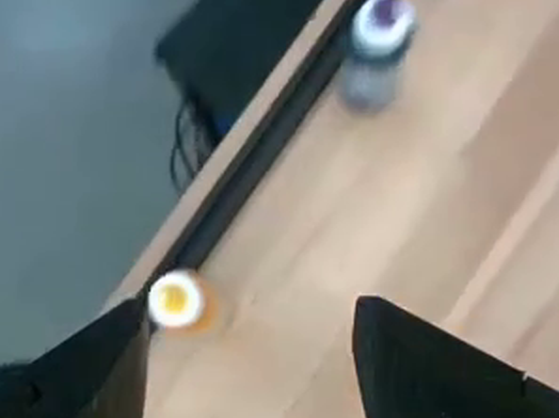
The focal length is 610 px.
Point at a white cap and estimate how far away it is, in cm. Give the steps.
Position in the image: (177, 296)
Endpoints: (147, 299), (204, 299)
Apparent size = 204 - 147 = 57 px
Real size ≈ 2.9 cm
Depth = focal length * real size / apparent size = 610 * 2.9 / 57 = 31.0 cm
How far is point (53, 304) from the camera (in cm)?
131.2
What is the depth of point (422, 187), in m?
0.40
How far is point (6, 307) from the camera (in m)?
1.33
